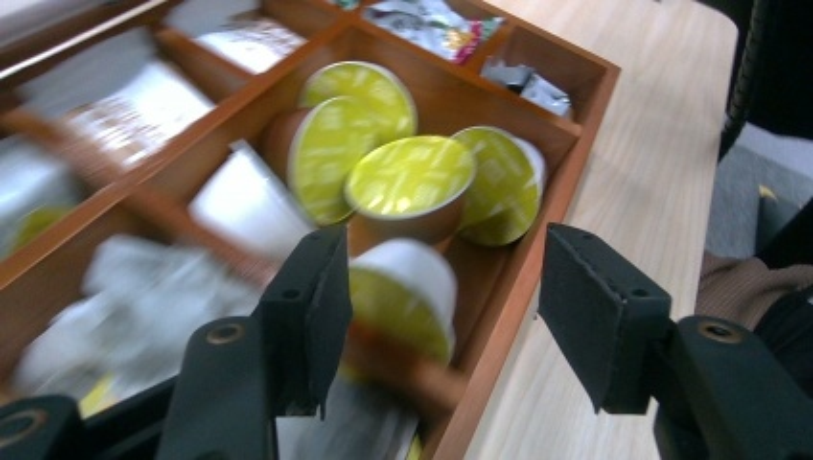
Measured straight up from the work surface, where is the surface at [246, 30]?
~4.6 centimeters
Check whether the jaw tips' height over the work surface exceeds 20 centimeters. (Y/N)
N
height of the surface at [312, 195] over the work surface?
~3.6 centimeters
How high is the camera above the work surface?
~17.2 centimeters
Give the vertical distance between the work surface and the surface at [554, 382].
~0.0 centimeters
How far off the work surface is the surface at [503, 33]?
~5.5 centimeters
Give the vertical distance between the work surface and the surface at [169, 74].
~4.8 centimeters
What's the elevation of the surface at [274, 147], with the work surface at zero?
~4.3 centimeters
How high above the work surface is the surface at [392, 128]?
~3.6 centimeters
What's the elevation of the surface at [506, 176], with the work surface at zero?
~4.4 centimeters
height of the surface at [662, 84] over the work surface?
~0.0 centimeters
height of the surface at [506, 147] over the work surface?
~5.3 centimeters
